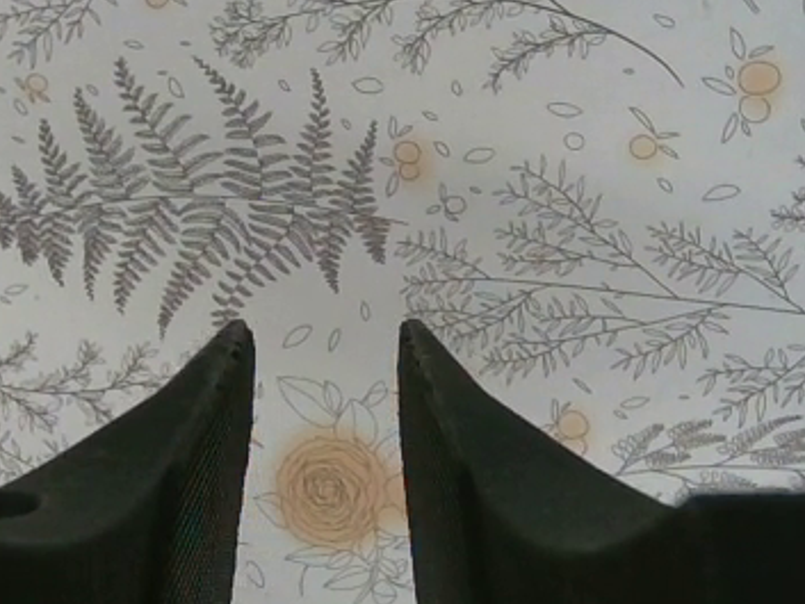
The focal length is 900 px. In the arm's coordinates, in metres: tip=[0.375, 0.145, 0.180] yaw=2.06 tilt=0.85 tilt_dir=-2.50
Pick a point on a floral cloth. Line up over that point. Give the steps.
Floral cloth: at (587, 19)
Where the gripper would land: (412, 264)
Gap right in the image ≈ 0.058 m
Gap up in the image ≈ 0.084 m
Image right, in the arm's axes = (cos(yaw), sin(yaw)) = (cos(2.06), sin(2.06)) = (-0.470, 0.883)
Image up, in the arm's axes = (-sin(yaw), cos(yaw)) = (-0.883, -0.470)
Move = gap right × image right + gap up × image up = 0.058 × (-0.470, 0.883) + 0.084 × (-0.883, -0.470) = (-0.101, 0.012) m
New position = tip + move = (0.375, 0.145) + (-0.101, 0.012) = (0.274, 0.157) m
Length of the move = √((-0.101)² + 0.012²) = 0.102 m
Lined up to begin with (within 0.02 m)? 0.102 ≥ 0.02, so no
